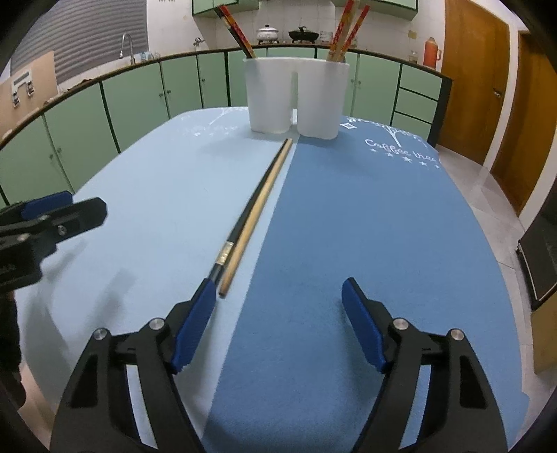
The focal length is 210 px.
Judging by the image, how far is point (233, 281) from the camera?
13.5 cm

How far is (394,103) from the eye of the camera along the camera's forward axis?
4.581 ft

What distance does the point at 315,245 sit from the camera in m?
0.16

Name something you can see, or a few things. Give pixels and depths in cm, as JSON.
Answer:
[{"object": "white holder", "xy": [320, 99], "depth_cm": 25.6}, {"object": "chopsticks", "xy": [253, 212], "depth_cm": 17.5}]

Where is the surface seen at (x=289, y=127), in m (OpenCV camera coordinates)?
(0.017, -0.162, 0.316)

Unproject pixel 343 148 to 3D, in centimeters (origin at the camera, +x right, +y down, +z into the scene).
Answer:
(9.0, -11.1, 27.7)

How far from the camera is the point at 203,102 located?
1664 millimetres

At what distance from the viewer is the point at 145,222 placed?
0.17 metres

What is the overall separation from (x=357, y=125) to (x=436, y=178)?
186mm

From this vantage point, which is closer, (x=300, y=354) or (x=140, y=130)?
(x=300, y=354)

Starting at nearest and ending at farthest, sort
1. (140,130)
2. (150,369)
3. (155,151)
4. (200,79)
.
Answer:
(150,369) < (155,151) < (140,130) < (200,79)

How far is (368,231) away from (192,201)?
0.16 meters

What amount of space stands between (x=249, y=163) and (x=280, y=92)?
12.5 cm

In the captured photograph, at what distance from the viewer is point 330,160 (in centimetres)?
24.9

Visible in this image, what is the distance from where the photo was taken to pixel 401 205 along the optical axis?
0.630ft

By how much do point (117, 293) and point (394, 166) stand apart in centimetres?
33.4

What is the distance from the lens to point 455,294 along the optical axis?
0.12 metres

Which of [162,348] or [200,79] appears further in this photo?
[200,79]
